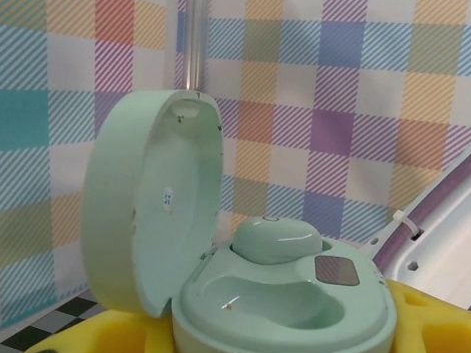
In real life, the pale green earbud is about 19 millimeters long.
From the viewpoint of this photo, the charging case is 70 millimeters away.
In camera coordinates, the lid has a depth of 72 millimeters.
